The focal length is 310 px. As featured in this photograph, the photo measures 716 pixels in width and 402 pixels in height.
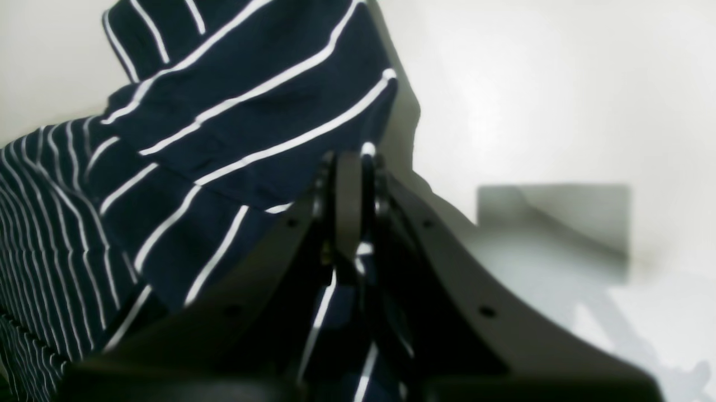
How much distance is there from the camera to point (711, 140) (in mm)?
98

